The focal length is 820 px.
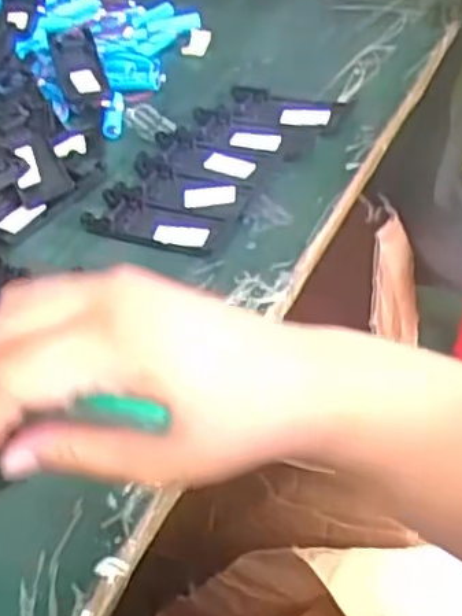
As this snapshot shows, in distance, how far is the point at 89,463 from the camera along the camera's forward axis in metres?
0.328

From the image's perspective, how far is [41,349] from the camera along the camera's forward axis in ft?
0.998

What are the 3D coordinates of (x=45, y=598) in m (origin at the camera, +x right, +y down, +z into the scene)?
(-0.087, 0.136, 0.368)

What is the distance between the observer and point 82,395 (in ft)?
0.981

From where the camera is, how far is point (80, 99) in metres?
0.676

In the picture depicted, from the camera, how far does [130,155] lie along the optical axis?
64.1cm

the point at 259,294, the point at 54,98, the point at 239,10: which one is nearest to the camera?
the point at 259,294

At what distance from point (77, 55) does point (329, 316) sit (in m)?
0.440

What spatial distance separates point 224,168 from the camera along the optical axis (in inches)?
24.05

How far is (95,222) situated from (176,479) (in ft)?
0.921

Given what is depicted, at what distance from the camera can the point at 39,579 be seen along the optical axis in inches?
14.83

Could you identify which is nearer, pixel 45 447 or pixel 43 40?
pixel 45 447

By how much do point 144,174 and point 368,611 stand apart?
0.378 meters

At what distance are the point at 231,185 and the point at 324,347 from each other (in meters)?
0.259

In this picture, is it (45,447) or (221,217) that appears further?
(221,217)

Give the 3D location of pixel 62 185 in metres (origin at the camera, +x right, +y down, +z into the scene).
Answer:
(-0.121, -0.086, 0.595)

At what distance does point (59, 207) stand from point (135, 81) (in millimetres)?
173

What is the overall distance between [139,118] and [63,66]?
95 mm

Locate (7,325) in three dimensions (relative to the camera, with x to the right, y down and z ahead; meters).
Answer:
(-0.088, 0.007, 0.321)

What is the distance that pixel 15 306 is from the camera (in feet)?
1.081

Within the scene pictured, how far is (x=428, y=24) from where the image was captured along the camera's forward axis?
0.745 m

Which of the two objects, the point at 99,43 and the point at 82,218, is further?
the point at 99,43

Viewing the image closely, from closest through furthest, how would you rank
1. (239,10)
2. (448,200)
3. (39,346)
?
(39,346) < (239,10) < (448,200)
